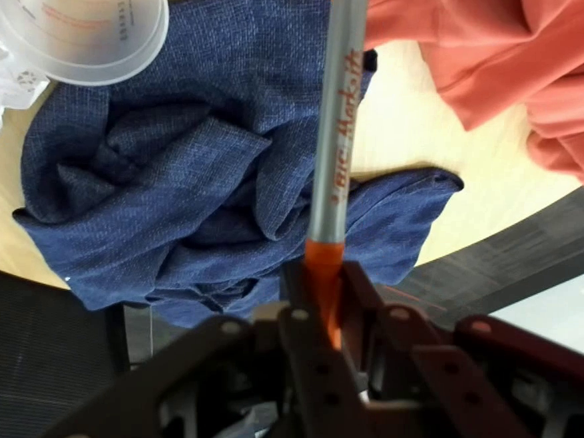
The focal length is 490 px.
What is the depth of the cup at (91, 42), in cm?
26.9
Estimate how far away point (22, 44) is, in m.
0.275
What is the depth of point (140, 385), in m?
0.099
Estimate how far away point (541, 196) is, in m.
0.699
